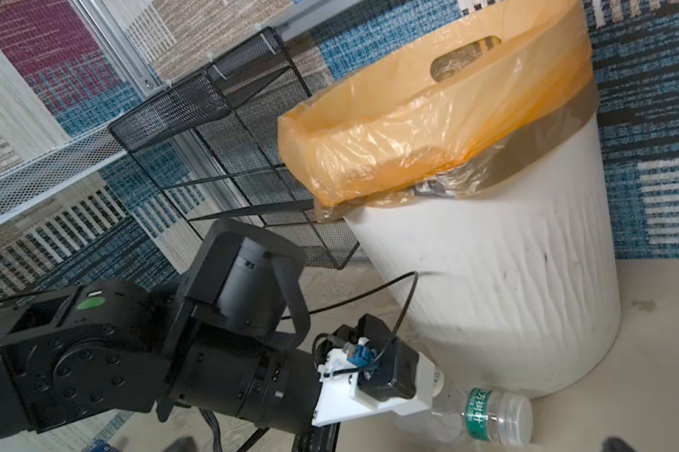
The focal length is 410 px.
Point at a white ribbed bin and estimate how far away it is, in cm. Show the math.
Pixel: (514, 313)
Endpoints: (409, 318), (611, 240)
Size in the image = √((611 - 409)² + (318 - 240)²) = 217 px
Actual size ≈ 18.8 cm
Depth = focal length · actual size / size in the image = 410 · 18.8 / 217 = 35.5 cm
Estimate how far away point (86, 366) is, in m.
0.23
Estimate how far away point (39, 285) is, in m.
0.66
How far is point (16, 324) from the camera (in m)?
0.24
